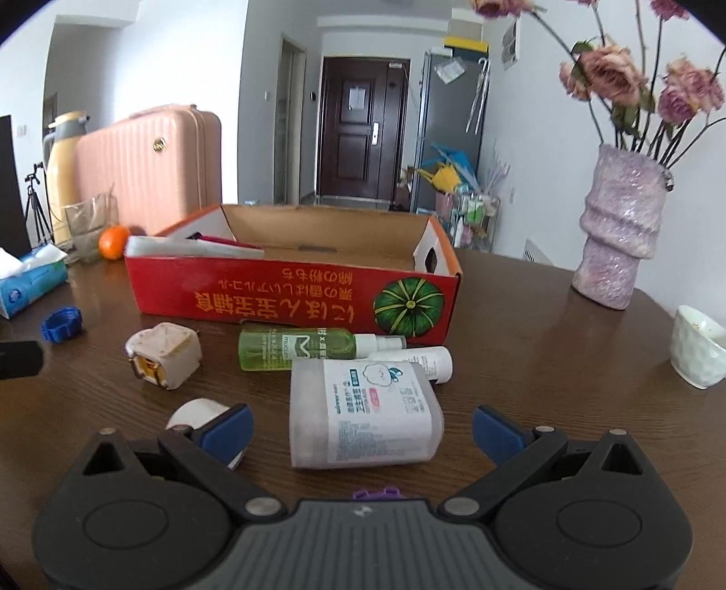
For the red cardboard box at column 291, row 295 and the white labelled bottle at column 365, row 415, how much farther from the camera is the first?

~115 mm

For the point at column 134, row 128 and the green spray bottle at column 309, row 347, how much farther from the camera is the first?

~143 mm

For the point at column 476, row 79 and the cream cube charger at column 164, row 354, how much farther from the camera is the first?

~1952 mm

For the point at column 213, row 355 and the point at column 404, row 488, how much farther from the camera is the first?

~90 mm

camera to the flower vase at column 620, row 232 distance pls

~362 mm

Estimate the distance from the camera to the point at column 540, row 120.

~1182 mm

